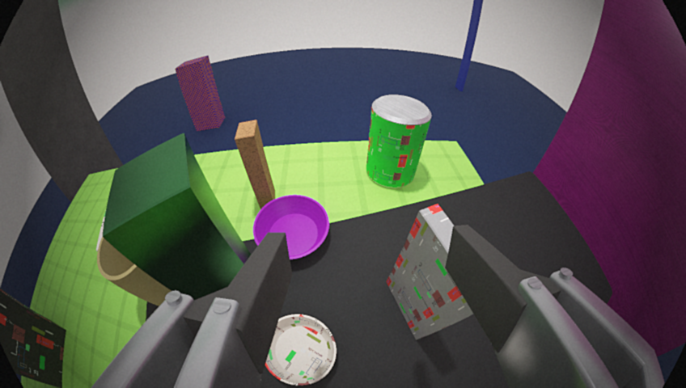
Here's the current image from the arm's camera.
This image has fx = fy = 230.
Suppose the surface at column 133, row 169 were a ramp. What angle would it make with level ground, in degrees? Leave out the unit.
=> 0
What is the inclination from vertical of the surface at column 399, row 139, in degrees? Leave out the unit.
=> 0
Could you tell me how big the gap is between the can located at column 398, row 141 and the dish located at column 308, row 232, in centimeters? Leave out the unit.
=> 9.0
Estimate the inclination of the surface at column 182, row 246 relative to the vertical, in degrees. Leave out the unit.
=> 0
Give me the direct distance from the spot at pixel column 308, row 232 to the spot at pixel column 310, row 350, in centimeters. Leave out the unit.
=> 13.4
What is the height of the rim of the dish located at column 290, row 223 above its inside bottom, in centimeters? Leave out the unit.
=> 2.0
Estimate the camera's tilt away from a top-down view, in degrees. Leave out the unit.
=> 42
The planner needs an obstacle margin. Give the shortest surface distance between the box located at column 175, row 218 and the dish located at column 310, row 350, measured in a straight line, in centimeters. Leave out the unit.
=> 2.3
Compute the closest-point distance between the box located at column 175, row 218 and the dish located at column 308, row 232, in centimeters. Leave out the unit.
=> 1.2
